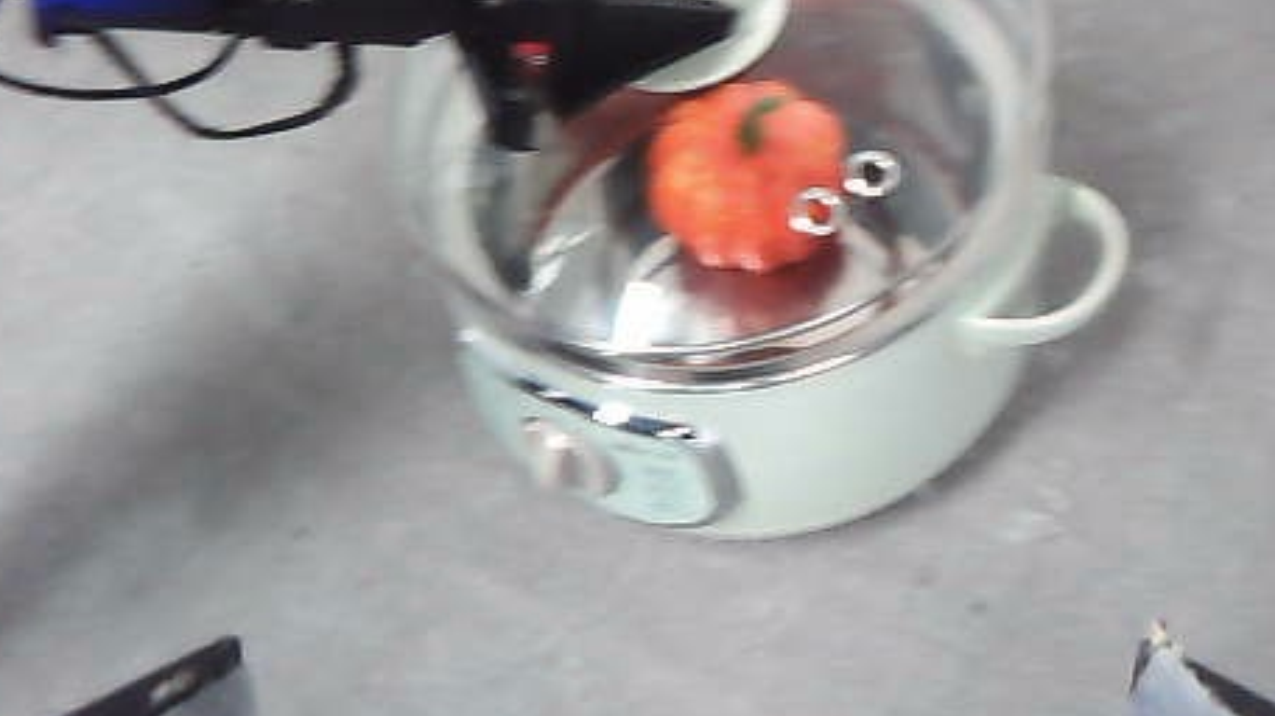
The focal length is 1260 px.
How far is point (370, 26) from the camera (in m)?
0.401
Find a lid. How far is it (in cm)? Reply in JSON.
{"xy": [898, 15], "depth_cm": 51.7}
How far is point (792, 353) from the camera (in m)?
0.420
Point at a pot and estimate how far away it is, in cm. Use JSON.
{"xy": [898, 420], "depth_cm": 46.0}
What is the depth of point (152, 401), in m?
0.624
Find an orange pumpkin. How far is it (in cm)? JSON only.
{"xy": [736, 183], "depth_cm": 50.6}
